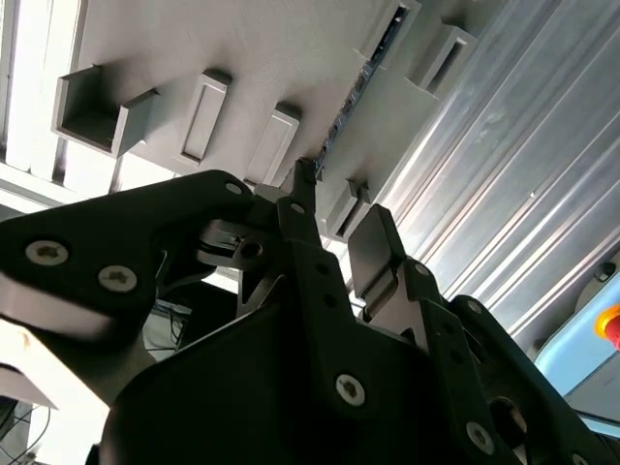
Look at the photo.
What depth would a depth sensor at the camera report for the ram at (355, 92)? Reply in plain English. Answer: I'd estimate 23.2 centimetres.
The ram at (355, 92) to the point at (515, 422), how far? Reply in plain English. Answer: Roughly 19.2 centimetres.
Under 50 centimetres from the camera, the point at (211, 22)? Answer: yep
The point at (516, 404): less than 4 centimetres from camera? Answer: nope
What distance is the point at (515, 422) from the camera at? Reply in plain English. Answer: About 9.3 centimetres from the camera.
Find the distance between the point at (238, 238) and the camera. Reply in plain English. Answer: The point at (238, 238) sits about 11.2 centimetres away.
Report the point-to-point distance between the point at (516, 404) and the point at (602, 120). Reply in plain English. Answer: 23.9 centimetres
